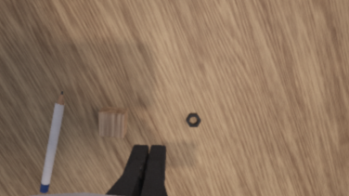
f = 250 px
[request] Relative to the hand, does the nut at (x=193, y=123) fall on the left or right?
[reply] right
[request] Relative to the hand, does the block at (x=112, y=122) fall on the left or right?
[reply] left
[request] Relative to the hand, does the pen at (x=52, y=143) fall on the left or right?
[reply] left
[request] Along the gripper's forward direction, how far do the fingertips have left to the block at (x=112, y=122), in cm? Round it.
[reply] around 10 cm
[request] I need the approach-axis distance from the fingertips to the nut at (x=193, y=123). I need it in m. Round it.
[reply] around 0.12 m
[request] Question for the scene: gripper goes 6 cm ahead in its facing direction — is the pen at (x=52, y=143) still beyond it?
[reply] yes
